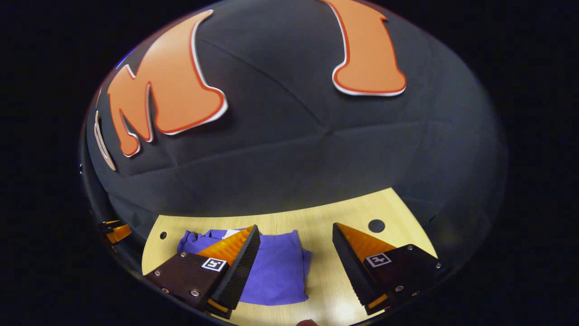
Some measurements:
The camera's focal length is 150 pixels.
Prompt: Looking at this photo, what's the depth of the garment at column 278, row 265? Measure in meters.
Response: 0.290m

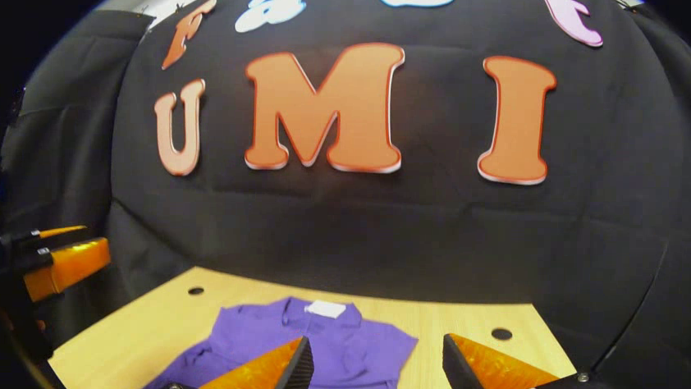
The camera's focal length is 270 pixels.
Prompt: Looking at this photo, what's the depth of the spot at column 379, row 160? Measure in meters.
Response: 0.516m

